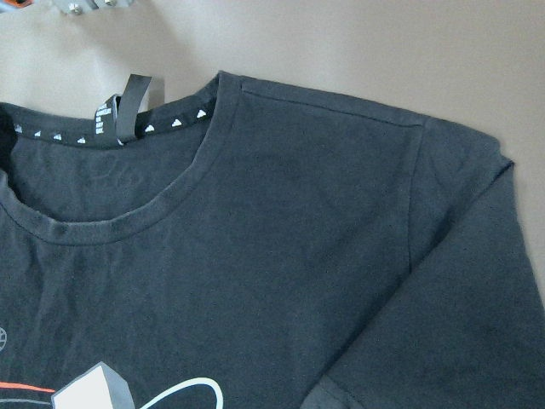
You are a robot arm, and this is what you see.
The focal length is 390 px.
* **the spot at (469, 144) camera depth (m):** 0.246
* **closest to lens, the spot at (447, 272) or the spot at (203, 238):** spot at (447, 272)
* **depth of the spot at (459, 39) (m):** 0.274
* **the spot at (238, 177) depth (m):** 0.271
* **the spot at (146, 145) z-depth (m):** 0.296
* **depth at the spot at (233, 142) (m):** 0.279
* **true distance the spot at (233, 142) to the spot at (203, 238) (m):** 0.071
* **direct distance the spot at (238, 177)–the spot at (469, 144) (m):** 0.150
